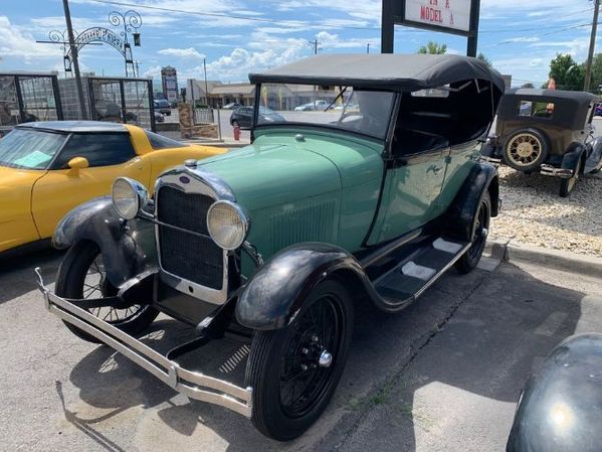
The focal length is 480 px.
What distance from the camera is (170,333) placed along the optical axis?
11.6 ft

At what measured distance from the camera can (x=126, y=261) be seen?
308cm

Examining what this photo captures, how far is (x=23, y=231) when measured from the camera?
4.61 m

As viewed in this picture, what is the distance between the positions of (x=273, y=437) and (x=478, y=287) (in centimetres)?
286

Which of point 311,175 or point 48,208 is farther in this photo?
point 48,208

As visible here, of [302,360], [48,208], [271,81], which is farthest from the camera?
[48,208]

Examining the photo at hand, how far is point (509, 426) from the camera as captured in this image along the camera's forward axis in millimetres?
2644

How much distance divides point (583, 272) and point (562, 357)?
3319 millimetres

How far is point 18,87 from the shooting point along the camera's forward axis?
1061 cm

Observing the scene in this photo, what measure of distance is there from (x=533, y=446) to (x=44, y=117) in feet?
42.0

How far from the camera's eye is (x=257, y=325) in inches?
85.4

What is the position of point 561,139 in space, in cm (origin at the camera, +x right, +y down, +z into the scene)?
(448, -149, 822)

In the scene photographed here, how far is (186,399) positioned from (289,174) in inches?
58.1

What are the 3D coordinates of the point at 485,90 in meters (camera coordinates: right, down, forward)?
(1.83, -1.34, 4.71)

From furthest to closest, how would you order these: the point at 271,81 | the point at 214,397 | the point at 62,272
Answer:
the point at 271,81 > the point at 62,272 > the point at 214,397

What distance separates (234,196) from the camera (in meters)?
2.60

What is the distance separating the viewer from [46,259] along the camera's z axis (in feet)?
16.7

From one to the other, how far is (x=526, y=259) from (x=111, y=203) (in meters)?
4.19

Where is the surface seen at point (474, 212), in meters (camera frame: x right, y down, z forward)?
(1.65, -0.12, 4.52)

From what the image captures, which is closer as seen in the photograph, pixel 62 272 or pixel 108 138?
pixel 62 272

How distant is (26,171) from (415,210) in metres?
3.88

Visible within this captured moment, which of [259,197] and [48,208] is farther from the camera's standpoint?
[48,208]

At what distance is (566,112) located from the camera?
8.11 meters
